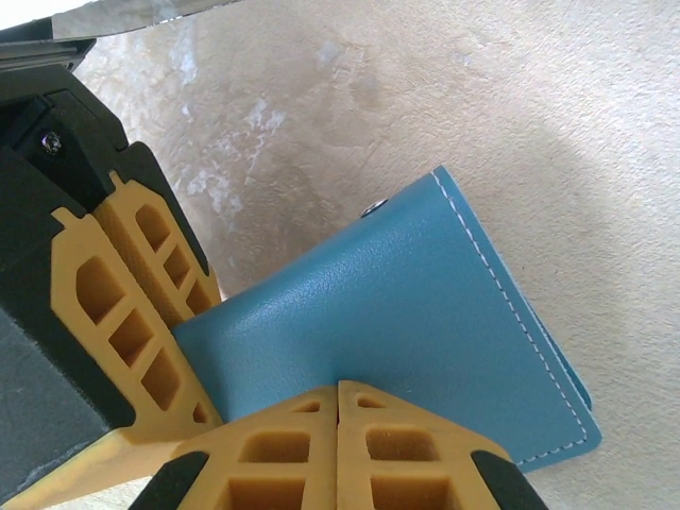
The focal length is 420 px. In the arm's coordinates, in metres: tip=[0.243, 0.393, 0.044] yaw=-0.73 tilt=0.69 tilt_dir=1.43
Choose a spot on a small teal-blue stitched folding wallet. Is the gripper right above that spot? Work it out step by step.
Small teal-blue stitched folding wallet: at (404, 308)
Going straight down, the gripper lands at: (386, 377)
Error right in the image ≈ 0.017 m
Error up in the image ≈ 0.022 m
Image right, in the arm's axes = (cos(yaw), sin(yaw)) = (cos(-0.73), sin(-0.73)) = (0.745, -0.667)
Image up, in the arm's axes = (-sin(yaw), cos(yaw)) = (0.667, 0.745)
Move = error right × image right + error up × image up = 0.017 × (0.745, -0.667) + 0.022 × (0.667, 0.745) = (0.027, 0.005) m
Goal = tip + move = (0.243, 0.393) + (0.027, 0.005) = (0.270, 0.398) m
Distance to move = √(0.027² + 0.005²) = 0.027 m
Lined up (within 0.02 m)? 0.027 ≥ 0.02, so no
